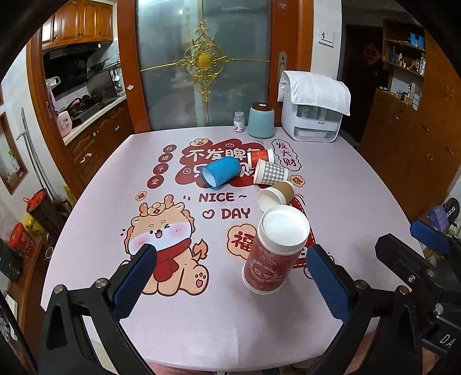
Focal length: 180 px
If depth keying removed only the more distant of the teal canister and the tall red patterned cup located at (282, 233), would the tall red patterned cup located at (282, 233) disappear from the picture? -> no
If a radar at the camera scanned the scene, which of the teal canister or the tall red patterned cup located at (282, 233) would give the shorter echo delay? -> the tall red patterned cup
